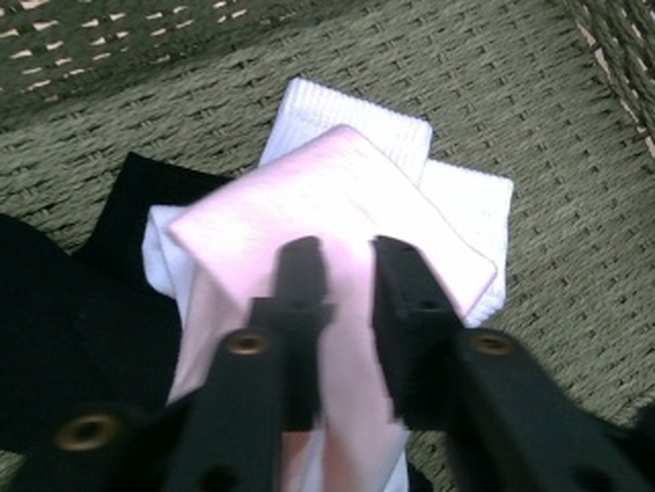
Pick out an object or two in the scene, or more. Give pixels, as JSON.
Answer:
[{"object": "folded pale pink sock", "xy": [330, 216]}]

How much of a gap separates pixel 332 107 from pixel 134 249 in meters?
0.106

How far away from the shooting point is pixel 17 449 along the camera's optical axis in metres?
0.151

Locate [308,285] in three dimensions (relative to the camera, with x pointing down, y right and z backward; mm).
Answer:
(8, -4, -88)

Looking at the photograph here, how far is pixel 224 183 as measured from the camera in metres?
0.188

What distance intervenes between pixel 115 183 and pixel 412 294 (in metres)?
0.137

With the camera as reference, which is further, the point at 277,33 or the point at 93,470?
the point at 277,33

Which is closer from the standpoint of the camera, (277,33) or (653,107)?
(277,33)

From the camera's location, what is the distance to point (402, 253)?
10.3cm

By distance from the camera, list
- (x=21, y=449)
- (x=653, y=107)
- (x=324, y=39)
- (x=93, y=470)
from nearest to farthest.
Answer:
1. (x=93, y=470)
2. (x=21, y=449)
3. (x=324, y=39)
4. (x=653, y=107)

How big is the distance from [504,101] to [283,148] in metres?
0.128

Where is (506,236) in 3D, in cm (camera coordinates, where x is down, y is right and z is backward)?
(-0.4, 8.4, -21.4)

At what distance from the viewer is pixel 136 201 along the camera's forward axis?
172 millimetres

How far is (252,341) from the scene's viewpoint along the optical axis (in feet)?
0.238

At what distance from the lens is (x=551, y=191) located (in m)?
0.236

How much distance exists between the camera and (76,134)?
0.594 ft

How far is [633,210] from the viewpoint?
0.247m

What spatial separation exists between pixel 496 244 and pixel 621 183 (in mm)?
94
